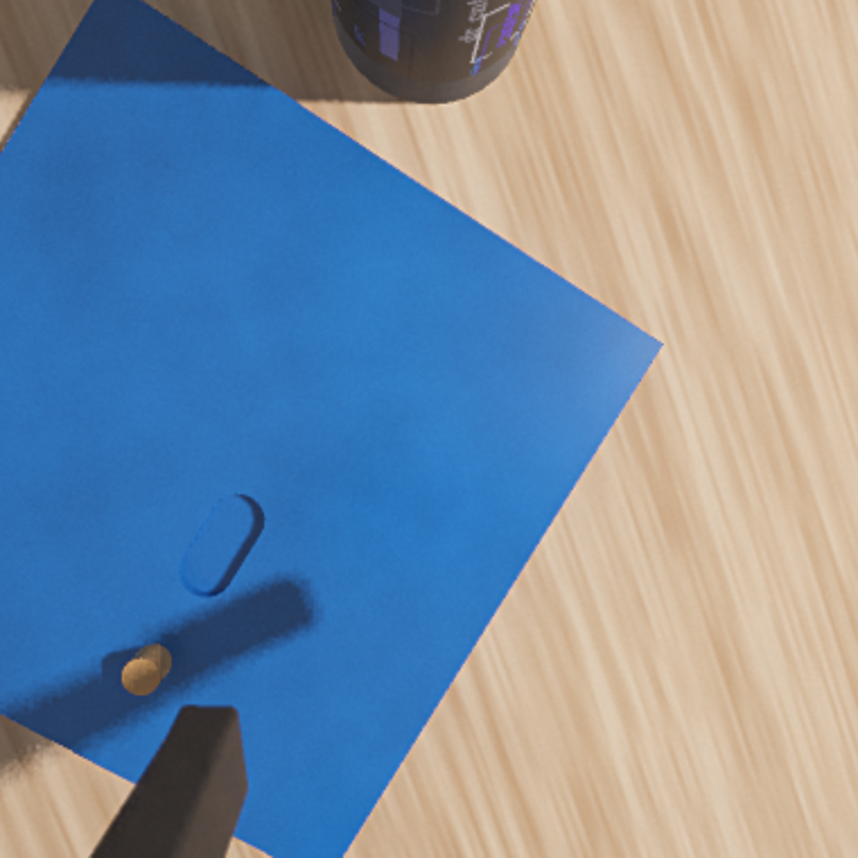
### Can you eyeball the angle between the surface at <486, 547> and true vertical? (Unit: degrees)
About 90°.

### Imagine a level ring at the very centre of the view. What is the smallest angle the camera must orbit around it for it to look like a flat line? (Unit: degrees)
About 85°.

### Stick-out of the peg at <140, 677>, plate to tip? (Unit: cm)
About 1 cm.

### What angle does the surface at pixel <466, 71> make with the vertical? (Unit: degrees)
About 1°.

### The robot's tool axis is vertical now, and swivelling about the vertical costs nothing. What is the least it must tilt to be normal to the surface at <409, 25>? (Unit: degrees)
About 90°.

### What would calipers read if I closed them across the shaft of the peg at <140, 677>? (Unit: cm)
About 1 cm.

